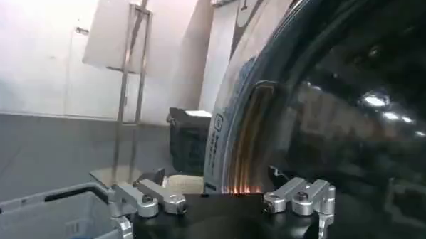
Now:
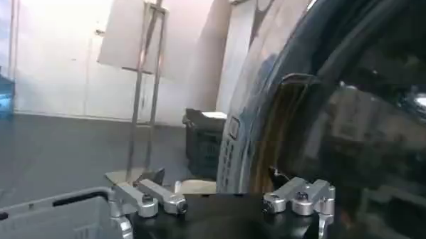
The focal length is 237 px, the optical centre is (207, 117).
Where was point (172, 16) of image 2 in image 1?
[156, 17]
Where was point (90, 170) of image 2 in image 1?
[75, 169]
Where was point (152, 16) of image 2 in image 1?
[137, 18]
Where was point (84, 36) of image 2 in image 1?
[64, 33]
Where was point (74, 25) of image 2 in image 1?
[53, 23]
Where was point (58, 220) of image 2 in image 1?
[49, 215]
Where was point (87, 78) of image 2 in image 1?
[67, 77]
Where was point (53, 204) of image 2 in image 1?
[45, 200]
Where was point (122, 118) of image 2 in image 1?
[105, 117]
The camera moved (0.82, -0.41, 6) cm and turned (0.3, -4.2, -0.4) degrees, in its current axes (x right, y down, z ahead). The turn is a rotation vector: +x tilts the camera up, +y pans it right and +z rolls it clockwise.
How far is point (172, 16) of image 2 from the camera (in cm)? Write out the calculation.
Match in image 1: (156, 17)
Lens distortion: small
With the camera's turn undone = (156, 17) rotated by (-0.3, 4.2, 0.4) degrees = (175, 19)
Disparity in x = 175 - 172 = 3 px, too small to triangulate
Depth ~ 135.7 cm
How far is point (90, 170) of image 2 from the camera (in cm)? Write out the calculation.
Match in image 1: (75, 169)
Lens distortion: small
With the camera's turn undone = (75, 169) rotated by (-0.3, 4.2, 0.4) degrees = (96, 168)
Disparity in x = 96 - 90 = 6 px, too small to triangulate
Depth ~ 152.7 cm
